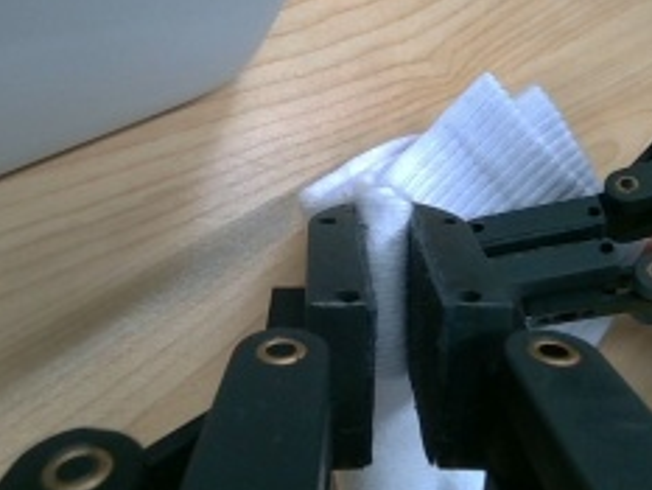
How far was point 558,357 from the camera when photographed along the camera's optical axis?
0.072 m

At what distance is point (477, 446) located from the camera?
8.5cm

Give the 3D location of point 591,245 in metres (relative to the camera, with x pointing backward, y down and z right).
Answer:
(-0.184, 0.000, 0.080)

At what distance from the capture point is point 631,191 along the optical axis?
18.2 cm

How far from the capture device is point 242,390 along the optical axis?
6.5cm

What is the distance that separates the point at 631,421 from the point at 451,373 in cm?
2.5

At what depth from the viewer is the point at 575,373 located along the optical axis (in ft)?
0.222

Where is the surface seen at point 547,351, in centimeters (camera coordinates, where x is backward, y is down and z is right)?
(-7.3, 1.3, 2.6)

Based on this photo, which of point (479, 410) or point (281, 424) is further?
point (479, 410)

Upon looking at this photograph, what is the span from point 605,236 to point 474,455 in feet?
0.415

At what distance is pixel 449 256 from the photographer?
9.3 centimetres

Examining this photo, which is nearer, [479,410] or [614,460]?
[614,460]

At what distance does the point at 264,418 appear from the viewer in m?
0.061

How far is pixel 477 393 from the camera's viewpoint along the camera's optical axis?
0.082 m

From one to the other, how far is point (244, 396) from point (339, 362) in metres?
0.020
